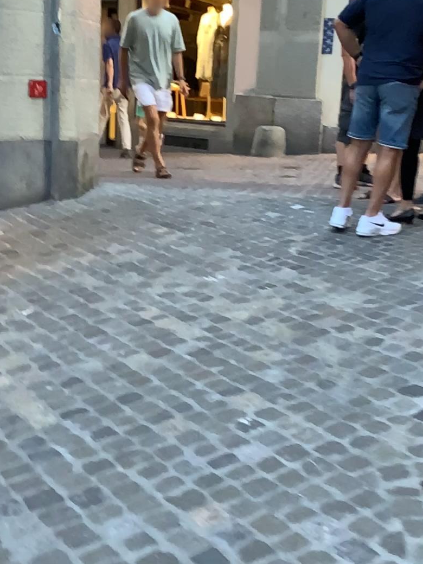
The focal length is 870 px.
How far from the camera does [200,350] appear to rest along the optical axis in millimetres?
3513

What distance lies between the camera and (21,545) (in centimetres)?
222

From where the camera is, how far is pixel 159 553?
2149mm

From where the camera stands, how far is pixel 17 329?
3.90 meters

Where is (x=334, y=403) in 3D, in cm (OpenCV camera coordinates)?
(42, 41, 295)

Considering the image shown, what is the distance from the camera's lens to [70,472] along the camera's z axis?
2581 mm

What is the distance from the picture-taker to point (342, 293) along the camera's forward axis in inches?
162

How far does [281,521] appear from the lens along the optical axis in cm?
226

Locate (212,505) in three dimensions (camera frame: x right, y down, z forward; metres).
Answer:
(0.00, 0.60, 2.36)

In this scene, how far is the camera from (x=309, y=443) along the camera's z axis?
8.77 feet

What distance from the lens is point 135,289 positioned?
14.4ft
